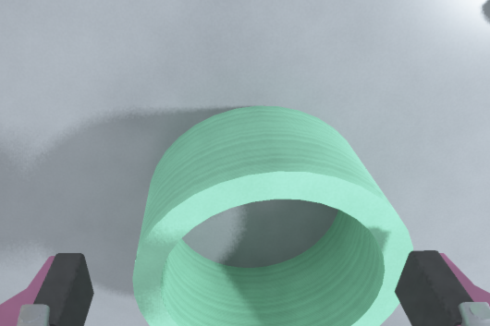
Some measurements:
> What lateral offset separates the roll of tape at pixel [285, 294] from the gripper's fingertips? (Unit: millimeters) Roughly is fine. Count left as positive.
-25
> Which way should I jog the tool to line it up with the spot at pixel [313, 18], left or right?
right
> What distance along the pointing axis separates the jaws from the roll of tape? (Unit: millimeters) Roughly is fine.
39
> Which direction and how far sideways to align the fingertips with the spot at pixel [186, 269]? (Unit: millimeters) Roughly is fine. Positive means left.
+20
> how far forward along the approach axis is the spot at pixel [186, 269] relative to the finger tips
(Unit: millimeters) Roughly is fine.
42
